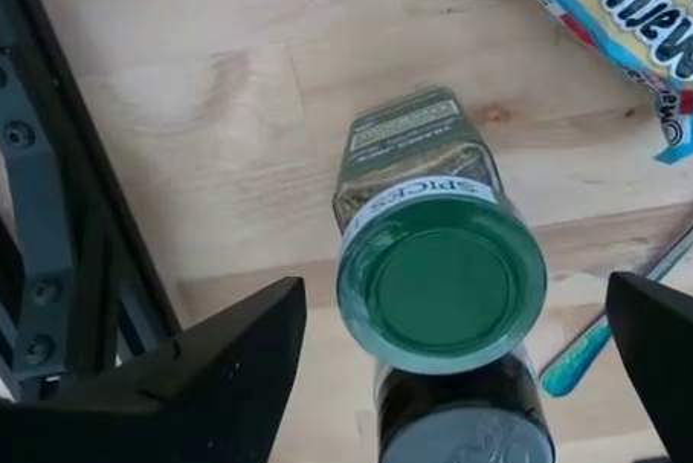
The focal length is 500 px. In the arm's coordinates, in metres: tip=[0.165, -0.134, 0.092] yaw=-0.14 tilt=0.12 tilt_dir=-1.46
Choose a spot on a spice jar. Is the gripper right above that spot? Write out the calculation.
Spice jar: pixel (441, 266)
Spot straight below the gripper: (452, 289)
Offset right in the image ≈ -0.003 m
Offset up in the image ≈ 0.008 m
Image right, in the arm's axes = (cos(yaw), sin(yaw)) = (cos(-0.14), sin(-0.14)) = (0.990, -0.140)
Image up, in the arm's axes = (-sin(yaw), cos(yaw)) = (0.140, 0.990)
Move = offset right * image right + offset up * image up = -0.003 * (0.990, -0.140) + 0.008 * (0.140, 0.990) = (-0.002, 0.008) m
Target = tip + move = (0.165, -0.134) + (-0.002, 0.008) = (0.163, -0.126) m
Length of the move = sqrt((-0.002)^2 + 0.008^2) = 0.008 m
Lined up (within 0.02 m)? 0.008 < 0.02, so yes
